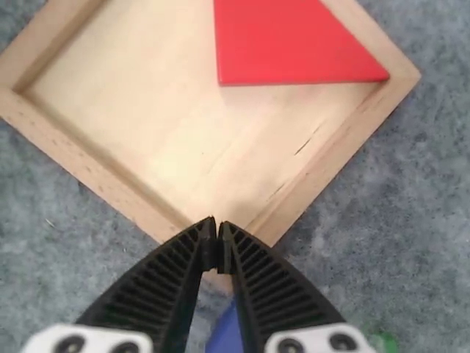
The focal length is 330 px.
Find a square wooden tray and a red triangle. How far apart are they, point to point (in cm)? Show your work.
Square wooden tray: at (108, 82), depth ≈ 12.9 cm
Red triangle: at (272, 40), depth ≈ 12.7 cm
Difference across the image ≈ 6.5 cm
Depth difference = 12.9 − 12.7 = 0.2 cm
Straight-line distance = √(difference across the image² + depth difference²) = √(6.5² + 0.2²) = 6.5 cm
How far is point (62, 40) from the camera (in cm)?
12.4
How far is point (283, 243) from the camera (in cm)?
14.7
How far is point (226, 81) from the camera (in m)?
0.127
